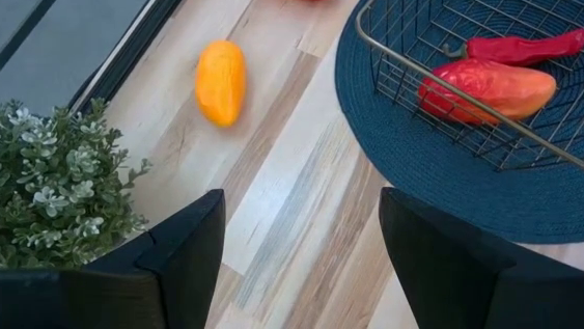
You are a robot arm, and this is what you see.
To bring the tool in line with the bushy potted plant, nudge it left.
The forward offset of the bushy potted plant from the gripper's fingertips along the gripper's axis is 10.5 centimetres.
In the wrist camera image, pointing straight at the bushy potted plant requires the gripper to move down.
